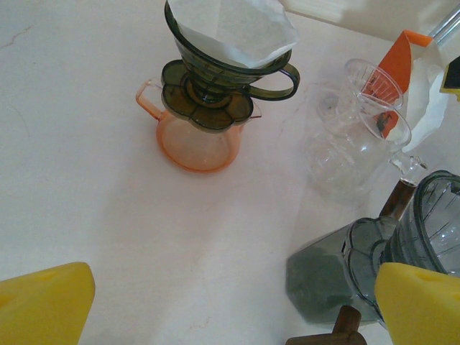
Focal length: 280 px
- If a torch held at the camera lights two identical objects, which ends up lit more weakly, the orange carafe at pixel (x=198, y=144) or the white filter at pixel (x=237, y=29)? Format: JSON
- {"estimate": "the orange carafe"}
- If this photo were flipped upside down, would the white filter at pixel (x=237, y=29) appear below the orange carafe at pixel (x=198, y=144)? Format: JSON
- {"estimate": "yes"}
